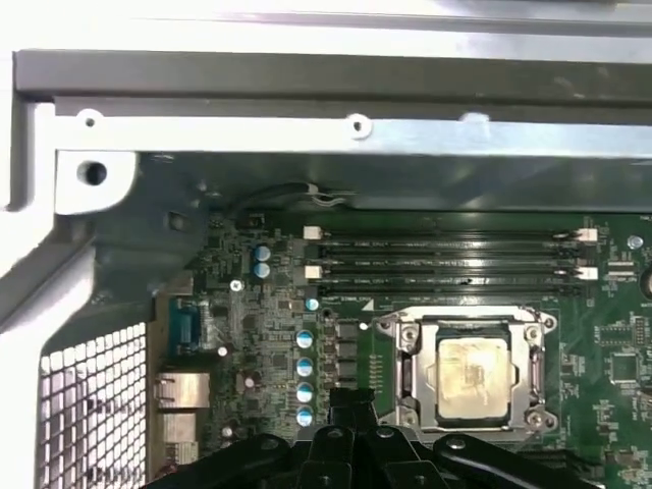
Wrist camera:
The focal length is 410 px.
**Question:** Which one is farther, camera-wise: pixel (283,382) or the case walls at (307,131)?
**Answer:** pixel (283,382)

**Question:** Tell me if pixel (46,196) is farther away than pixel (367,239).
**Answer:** no

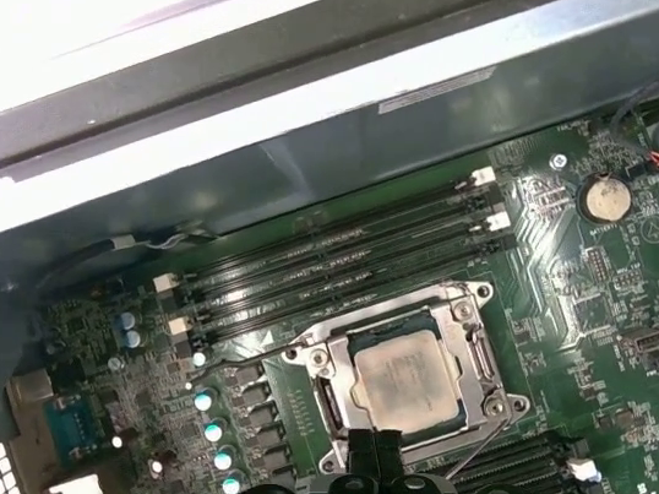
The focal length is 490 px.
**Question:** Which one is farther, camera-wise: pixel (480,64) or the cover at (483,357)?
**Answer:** cover at (483,357)

